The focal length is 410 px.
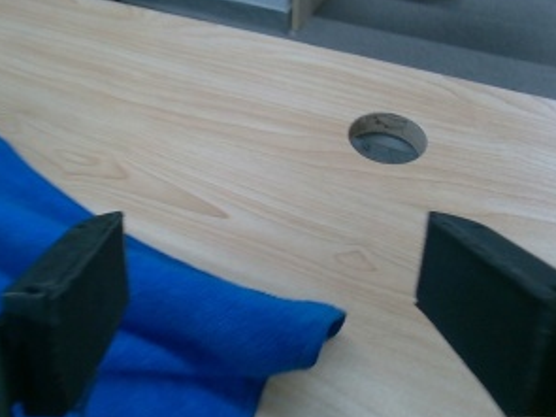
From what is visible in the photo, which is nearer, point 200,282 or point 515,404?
point 515,404

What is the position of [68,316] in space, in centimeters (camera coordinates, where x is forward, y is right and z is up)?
(6.3, -3.4, -1.7)

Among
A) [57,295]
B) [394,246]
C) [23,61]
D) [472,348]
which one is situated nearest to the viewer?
[57,295]

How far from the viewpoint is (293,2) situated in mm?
1395

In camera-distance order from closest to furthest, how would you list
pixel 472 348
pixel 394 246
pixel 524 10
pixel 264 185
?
pixel 472 348 → pixel 394 246 → pixel 264 185 → pixel 524 10

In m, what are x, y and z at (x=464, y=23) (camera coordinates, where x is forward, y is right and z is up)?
(1.498, 0.650, 0.648)

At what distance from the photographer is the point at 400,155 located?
10.59 inches

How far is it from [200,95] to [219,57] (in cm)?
5.1

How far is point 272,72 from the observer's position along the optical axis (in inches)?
12.63

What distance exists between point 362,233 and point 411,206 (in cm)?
3.5

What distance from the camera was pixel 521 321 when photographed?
0.07 meters

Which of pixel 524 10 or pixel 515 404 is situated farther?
pixel 524 10

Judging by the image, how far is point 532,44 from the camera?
1.41 m

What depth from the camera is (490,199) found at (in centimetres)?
24.4

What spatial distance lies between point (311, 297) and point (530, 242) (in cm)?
12.0

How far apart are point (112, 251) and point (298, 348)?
9.7 cm

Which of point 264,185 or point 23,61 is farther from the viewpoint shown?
point 23,61

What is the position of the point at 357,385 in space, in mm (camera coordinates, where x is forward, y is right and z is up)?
(178, 33, -75)

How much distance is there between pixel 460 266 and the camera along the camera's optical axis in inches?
3.32

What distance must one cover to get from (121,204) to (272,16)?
140.6 centimetres

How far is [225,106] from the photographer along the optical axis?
0.29 m

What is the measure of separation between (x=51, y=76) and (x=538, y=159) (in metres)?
0.35

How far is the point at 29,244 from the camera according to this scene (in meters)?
0.20
